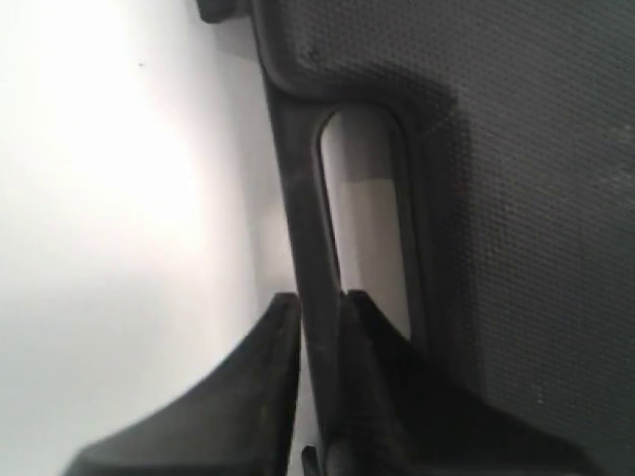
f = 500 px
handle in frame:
yes
